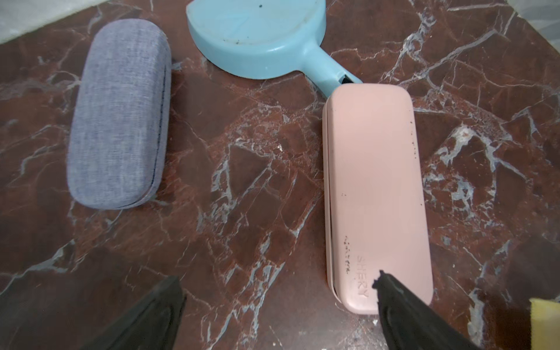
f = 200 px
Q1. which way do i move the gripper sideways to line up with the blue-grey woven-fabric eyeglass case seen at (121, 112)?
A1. Left

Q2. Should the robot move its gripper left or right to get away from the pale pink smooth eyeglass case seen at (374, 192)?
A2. Left

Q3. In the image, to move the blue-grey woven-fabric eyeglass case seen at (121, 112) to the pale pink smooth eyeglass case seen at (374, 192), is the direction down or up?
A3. Down

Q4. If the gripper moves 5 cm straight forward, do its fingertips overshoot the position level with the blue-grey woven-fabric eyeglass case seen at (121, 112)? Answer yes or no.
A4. No

